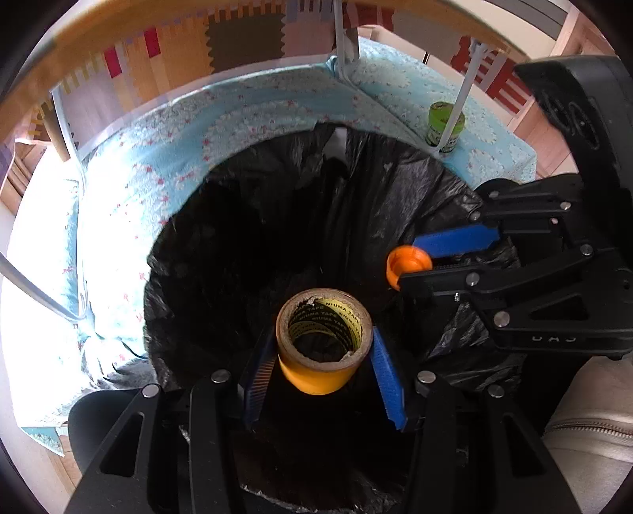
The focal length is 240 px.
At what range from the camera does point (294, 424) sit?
0.151 m

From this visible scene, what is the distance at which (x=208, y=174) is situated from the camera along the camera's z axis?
0.111m

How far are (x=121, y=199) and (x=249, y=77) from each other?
1.271 ft

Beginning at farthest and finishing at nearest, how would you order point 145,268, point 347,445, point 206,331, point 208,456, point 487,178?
1. point 487,178
2. point 145,268
3. point 347,445
4. point 206,331
5. point 208,456

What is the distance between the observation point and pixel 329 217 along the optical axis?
0.172 metres

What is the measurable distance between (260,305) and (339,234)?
0.262 ft

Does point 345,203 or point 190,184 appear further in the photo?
point 190,184

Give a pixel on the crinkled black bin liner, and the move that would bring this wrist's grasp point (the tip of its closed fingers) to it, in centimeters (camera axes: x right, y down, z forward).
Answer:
[395,189], offset (5.3, -9.3, 3.3)

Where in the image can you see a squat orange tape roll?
(325, 344)

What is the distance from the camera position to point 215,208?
117 millimetres

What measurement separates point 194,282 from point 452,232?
150 mm

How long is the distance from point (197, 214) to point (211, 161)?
255 mm

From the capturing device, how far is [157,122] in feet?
1.088

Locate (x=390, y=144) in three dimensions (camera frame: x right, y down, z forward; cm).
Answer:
(4.5, -8.5, 14.3)

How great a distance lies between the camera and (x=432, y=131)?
0.377 m

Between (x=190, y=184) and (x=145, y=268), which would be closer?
(x=145, y=268)

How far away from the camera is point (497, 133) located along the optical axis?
19.82 inches

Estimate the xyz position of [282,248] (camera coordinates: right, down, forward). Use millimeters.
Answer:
(-27, -15, 161)

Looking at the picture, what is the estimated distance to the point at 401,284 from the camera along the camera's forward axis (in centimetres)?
13.5
